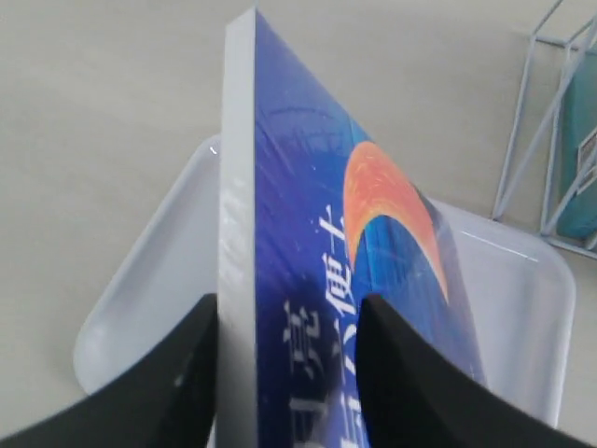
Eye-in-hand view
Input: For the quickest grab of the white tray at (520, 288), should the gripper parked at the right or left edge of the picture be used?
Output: Right
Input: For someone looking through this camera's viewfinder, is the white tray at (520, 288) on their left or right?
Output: Right
